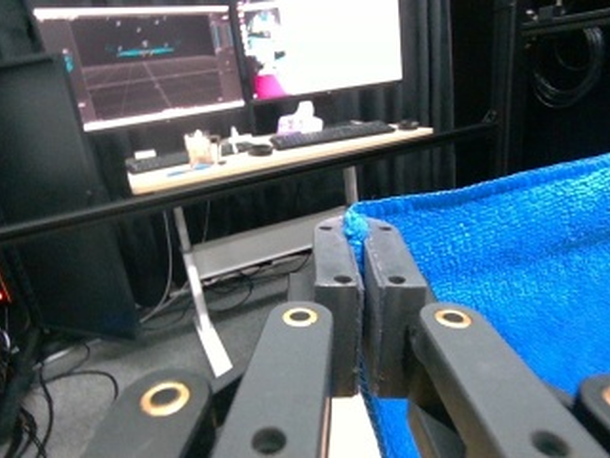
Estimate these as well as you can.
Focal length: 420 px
the spot at pixel 298,214 farther than the spot at pixel 490,420 by ... 83.6 in
d(the spot at pixel 490,420, the spot at pixel 511,67) ... 57.6 in
distance from camera to the spot at pixel 35,235 ... 33.9 in
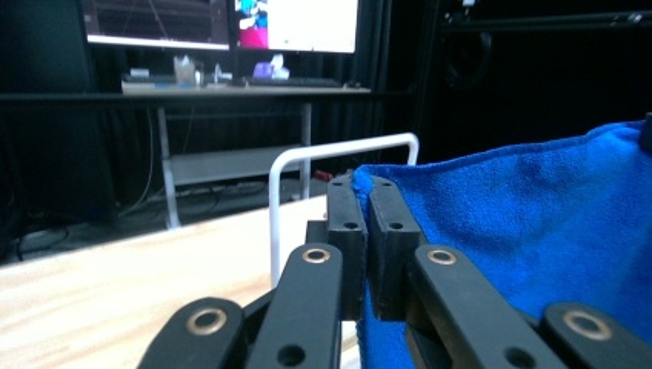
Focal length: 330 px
d(the spot at pixel 269,74, the spot at pixel 79,26) ... 28.4 in
distance from camera to the spot at pixel 79,192 ... 56.1 in
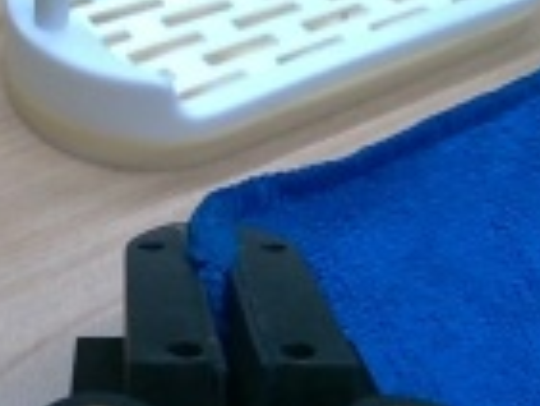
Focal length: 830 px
d(the spot at pixel 166,373, the spot at pixel 247,90) ... 4.7 in
distance from camera to the spot at pixel 361,21 ... 8.9 in
